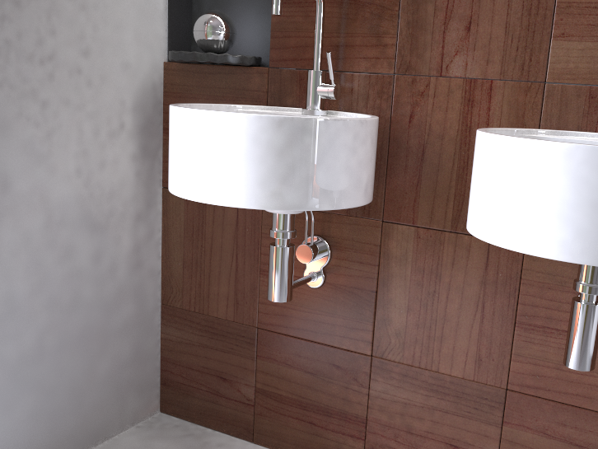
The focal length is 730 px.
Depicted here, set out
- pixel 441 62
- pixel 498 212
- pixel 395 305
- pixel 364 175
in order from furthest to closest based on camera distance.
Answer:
1. pixel 395 305
2. pixel 441 62
3. pixel 364 175
4. pixel 498 212

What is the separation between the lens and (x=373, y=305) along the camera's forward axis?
1652mm

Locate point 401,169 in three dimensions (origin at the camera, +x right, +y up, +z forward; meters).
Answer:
(0.22, 0.12, 1.57)

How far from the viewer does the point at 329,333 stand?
5.65ft

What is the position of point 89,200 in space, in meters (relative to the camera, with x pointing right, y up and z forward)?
(-0.48, 0.05, 1.71)

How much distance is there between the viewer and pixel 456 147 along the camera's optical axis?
1505mm

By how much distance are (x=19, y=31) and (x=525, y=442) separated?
1336mm

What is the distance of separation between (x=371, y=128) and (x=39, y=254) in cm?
78

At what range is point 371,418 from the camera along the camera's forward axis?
1.70 metres

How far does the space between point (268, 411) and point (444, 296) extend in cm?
58

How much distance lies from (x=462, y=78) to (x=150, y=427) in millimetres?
1208

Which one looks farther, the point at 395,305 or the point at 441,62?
the point at 395,305

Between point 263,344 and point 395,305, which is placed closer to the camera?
point 395,305

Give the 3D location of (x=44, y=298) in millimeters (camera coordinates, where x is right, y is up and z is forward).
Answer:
(-564, -165, 1635)

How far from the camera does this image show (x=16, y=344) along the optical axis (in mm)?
1588

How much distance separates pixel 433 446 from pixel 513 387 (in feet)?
0.80

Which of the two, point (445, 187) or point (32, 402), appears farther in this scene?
point (32, 402)

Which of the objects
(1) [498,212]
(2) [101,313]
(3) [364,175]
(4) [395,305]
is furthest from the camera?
(2) [101,313]

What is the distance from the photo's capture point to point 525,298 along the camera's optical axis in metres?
1.47

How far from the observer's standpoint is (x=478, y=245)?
151 cm

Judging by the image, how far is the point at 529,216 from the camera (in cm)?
105

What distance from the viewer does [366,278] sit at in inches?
65.1

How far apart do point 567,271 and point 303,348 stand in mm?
659
